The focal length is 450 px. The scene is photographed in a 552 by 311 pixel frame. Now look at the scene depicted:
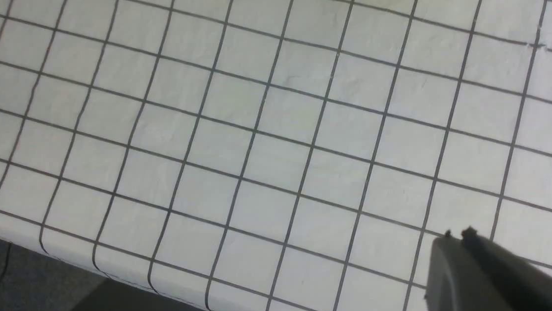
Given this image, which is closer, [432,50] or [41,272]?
[432,50]

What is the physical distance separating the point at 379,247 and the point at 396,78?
13.4 cm

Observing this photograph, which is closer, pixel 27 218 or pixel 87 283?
pixel 27 218

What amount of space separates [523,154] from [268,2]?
0.23 meters

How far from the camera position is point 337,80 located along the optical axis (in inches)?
14.27

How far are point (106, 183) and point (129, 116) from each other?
5.8 centimetres

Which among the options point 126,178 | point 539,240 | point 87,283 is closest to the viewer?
point 539,240

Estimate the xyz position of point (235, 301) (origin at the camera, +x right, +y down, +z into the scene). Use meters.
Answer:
(-0.032, 0.113, 0.347)

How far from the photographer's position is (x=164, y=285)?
35.7cm

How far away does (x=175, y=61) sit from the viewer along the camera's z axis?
382mm

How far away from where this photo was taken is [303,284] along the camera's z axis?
1.121 feet

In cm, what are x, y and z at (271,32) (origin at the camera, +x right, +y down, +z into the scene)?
(-0.4, -10.2, 37.5)

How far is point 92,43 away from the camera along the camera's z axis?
0.39m

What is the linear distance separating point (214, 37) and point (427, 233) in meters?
0.23

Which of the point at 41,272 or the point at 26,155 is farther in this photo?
the point at 41,272

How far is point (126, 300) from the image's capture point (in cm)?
66.5

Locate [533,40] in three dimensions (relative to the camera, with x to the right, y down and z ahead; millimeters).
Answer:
(200, -89, 348)

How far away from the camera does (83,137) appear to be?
381 mm

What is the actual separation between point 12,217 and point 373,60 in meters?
0.32

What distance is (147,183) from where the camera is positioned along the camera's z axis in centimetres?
36.9

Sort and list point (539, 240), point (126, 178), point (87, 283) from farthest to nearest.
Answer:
point (87, 283) > point (126, 178) > point (539, 240)

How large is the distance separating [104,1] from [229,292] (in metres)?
0.27

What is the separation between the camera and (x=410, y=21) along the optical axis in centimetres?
36.2
